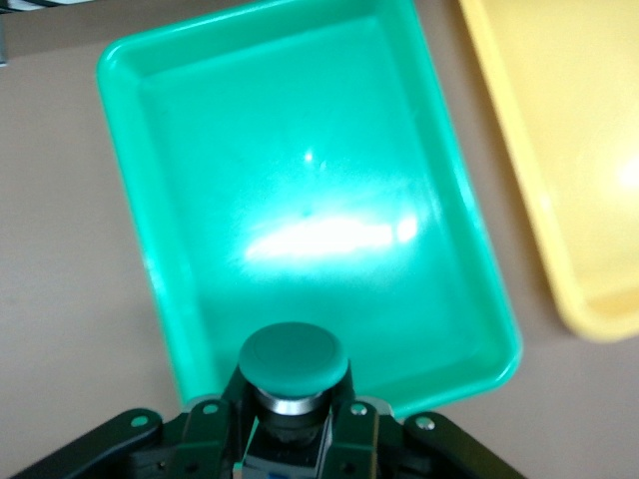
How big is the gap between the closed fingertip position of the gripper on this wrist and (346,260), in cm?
15.7

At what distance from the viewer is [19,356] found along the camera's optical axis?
0.989ft

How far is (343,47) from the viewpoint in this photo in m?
0.32

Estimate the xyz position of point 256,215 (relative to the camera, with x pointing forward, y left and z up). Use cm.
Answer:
(31.2, 5.3, 2.1)

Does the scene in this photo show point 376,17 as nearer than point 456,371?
No

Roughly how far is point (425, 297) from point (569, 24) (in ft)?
0.85

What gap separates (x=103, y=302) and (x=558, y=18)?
1.451 ft

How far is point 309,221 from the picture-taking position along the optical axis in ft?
1.02

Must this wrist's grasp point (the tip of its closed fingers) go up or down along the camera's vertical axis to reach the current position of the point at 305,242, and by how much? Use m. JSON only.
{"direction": "up", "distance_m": 0.058}

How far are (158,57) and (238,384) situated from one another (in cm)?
27.8

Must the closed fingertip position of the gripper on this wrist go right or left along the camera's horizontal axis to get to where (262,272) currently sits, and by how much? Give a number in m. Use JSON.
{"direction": "left", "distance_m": 0.037}

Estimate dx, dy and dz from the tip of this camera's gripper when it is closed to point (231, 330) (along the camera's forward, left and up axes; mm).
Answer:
(143, 61, -11)

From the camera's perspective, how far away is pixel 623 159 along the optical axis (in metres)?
0.32

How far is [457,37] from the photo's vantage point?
323 millimetres

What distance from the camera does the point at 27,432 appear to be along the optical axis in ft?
0.98

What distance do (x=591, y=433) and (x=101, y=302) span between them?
406mm

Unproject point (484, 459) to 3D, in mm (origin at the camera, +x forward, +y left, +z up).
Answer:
(94, -40, -54)

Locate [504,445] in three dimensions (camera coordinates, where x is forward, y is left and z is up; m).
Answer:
(0.305, -0.146, -0.163)

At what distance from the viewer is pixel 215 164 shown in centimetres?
31.3

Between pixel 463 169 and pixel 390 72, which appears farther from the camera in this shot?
pixel 390 72

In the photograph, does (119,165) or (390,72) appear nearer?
(119,165)

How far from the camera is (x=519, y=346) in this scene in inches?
11.35

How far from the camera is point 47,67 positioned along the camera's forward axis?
0.32 m

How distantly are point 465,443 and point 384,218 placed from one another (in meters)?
0.23

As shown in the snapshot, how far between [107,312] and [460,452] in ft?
0.96
